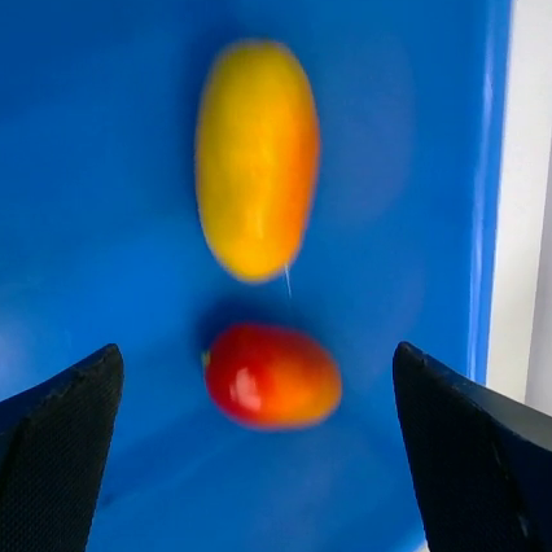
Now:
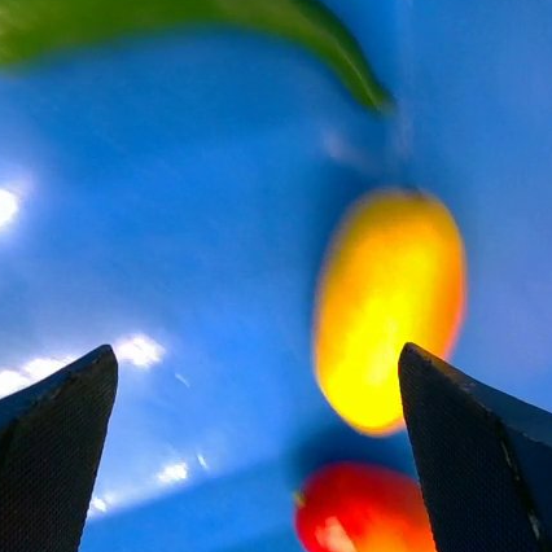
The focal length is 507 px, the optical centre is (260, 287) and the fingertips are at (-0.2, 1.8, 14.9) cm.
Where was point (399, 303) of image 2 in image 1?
[269, 160]
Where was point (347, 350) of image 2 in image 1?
[232, 213]
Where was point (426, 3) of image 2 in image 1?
out of view
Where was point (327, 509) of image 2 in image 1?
[231, 368]
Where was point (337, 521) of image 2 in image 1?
[241, 378]
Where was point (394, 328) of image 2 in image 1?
[268, 183]
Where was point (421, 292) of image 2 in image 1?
[286, 143]
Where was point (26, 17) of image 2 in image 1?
out of view
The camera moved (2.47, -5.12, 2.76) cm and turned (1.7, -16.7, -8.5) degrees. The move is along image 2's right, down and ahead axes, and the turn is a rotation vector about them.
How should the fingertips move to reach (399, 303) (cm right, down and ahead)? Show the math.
In image 1: (269, 160)
Lens distortion: small
With the camera's turn undone = (269, 160) rotated by (-1.7, 16.7, 8.5) degrees = (440, 184)
Disparity in y = 184 - 303 = -119 px
Pixels from centre = 184 - 287 = -103 px
Depth = (focal length × move down - pixels from centre × move ahead) / disparity = (507 × (-5.12) - (-103) × 2.76) / (-119) = (-2595.84 - (-284.28)) / (-119) = -2311.56 / (-119) = 19.4 cm
Right of the camera = (x - centre x) × depth / focal length = (399 - 260) × 19.4 / 507 = 5.3 cm
Down from the camera = (y - centre y) × depth / focal length = (303 - 287) × 19.4 / 507 = 0.6 cm
Offset = (right, down, depth) - fingertips = (5.3, 0.6, 19.4) - (-0.2, 1.8, 14.9) = (5.5, -1.2, 4.5) cm
Between the fingers? no
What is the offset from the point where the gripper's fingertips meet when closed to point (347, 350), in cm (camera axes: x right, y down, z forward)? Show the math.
In image 1: (232, 213)
Lens distortion: small
With the camera's turn undone = (232, 213) rotated by (-1.7, 16.7, 8.5) degrees = (392, 234)
Disparity in y = 234 - 350 = -116 px
Pixels from centre = 234 - 287 = -53 px
Depth = (focal length × move down - pixels from centre × move ahead) / disparity = (507 × (-5.12) - (-53) × 2.76) / (-116) = (-2595.84 - (-146.28)) / (-116) = -2449.56 / (-116) = 21.1 cm
Right of the camera = (x - centre x) × depth / focal length = (347 - 260) × 21.1 / 507 = 3.6 cm
Down from the camera = (y - centre y) × depth / focal length = (350 - 287) × 21.1 / 507 = 2.6 cm
Offset = (right, down, depth) - fingertips = (3.6, 2.6, 21.1) - (-0.2, 1.8, 14.9) = (3.8, 0.8, 6.2) cm
Between the fingers? no
